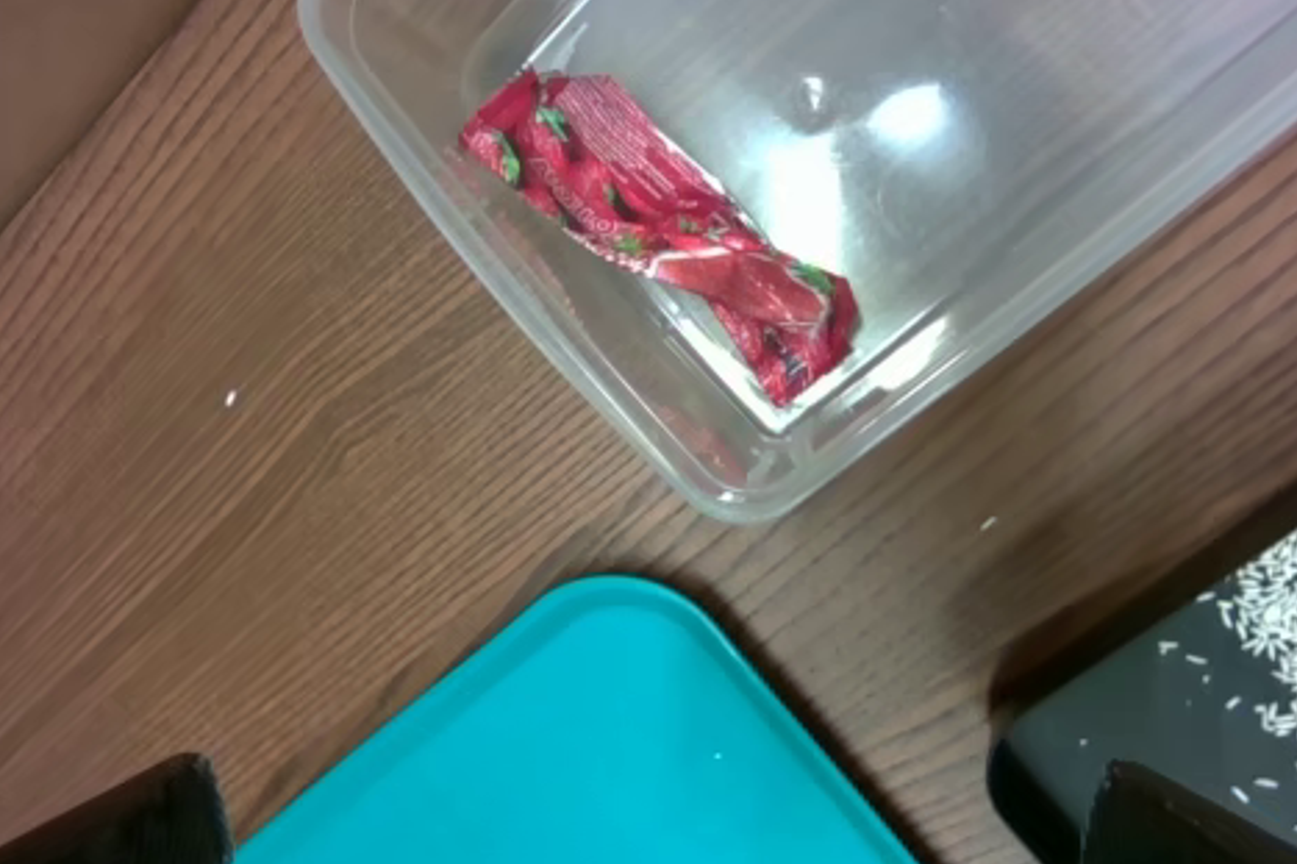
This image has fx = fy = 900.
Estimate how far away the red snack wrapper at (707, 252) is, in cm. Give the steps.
Actual size ≈ 13.2 cm
Opposite edges: (504, 86), (837, 359)
Apparent size = √((837 - 504)² + (359 - 86)²) = 431 px
Depth = focal length · actual size / apparent size = 900 · 13.2 / 431 = 27.6 cm
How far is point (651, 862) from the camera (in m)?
0.351
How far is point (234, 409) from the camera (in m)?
0.369
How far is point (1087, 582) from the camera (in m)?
0.303
